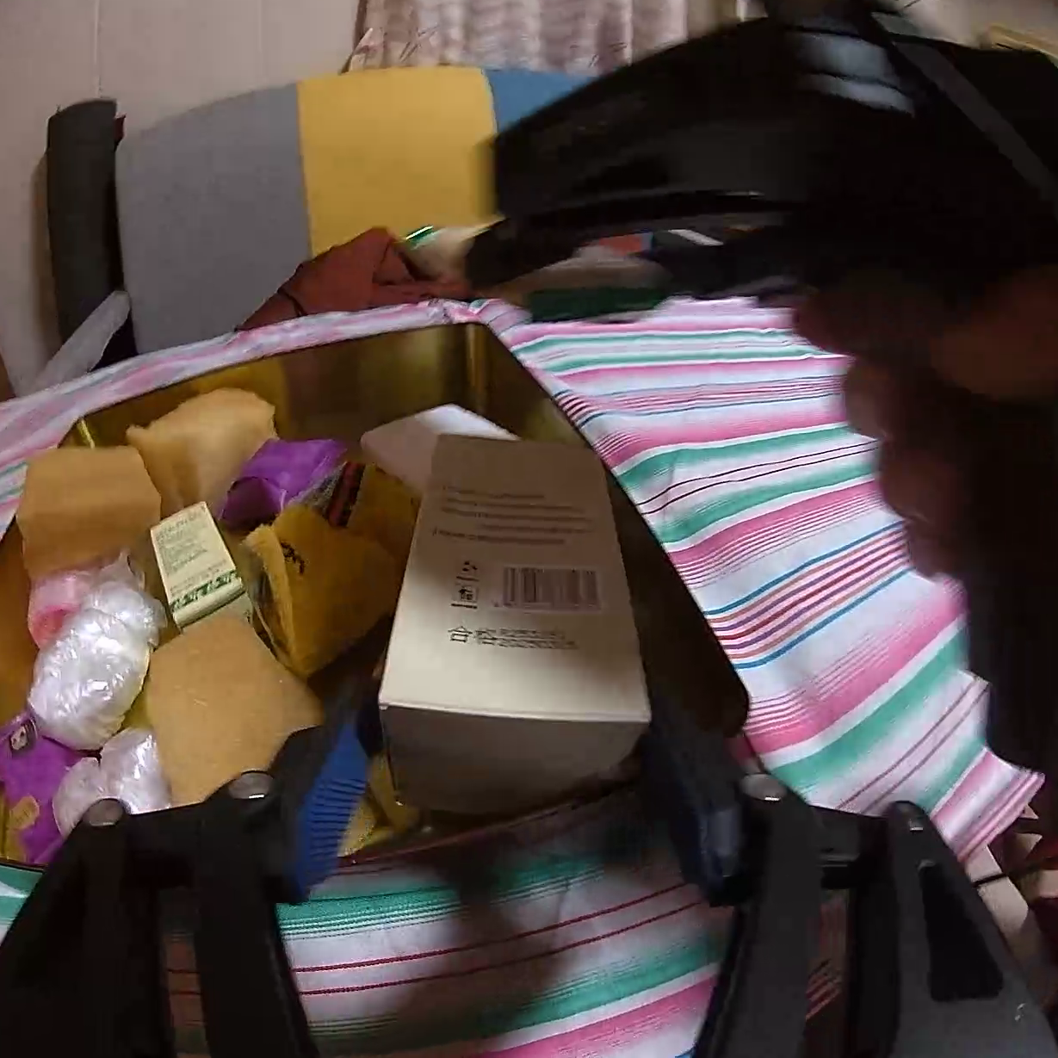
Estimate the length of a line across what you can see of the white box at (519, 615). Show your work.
True size ≈ 5.0 cm
Opposite edges: (391, 638), (629, 596)
Apparent size = √((629 − 391)² + (638 − 596)²) = 242 px
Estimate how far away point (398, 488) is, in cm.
18.9
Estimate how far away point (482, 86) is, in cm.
76.4
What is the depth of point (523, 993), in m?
0.108
